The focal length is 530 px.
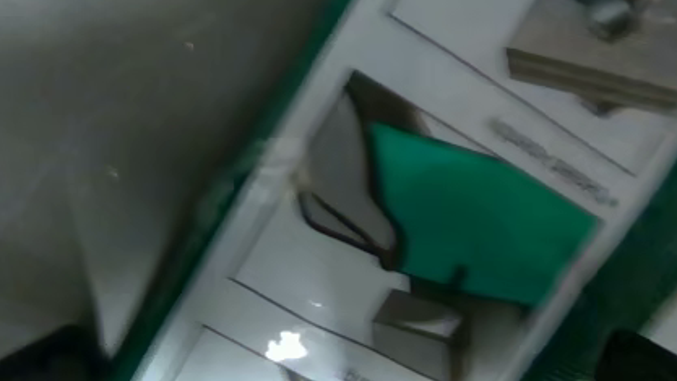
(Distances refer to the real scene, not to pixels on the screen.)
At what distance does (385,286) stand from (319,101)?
32 mm

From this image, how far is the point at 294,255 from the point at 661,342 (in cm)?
7.4

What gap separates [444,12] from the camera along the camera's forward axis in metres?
0.075

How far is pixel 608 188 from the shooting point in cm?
8.8

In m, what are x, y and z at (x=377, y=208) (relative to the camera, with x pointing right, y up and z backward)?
(0.006, -0.003, -0.082)

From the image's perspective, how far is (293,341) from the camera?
0.088 m

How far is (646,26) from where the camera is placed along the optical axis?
80 mm

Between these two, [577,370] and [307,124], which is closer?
[307,124]

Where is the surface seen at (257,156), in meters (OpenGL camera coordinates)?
(-0.012, 0.005, -0.080)

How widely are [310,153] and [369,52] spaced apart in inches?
0.67

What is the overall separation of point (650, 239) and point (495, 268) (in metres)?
0.030

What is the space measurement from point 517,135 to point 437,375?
44mm

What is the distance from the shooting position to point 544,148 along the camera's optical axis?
3.28 inches

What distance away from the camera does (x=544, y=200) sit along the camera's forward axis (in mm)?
86

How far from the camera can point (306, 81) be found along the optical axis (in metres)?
0.077

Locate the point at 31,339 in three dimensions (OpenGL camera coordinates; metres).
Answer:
(-0.051, -0.025, -0.088)

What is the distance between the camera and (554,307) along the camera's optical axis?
0.306 ft

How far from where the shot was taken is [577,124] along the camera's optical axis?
0.272ft

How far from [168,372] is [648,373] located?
0.250 feet
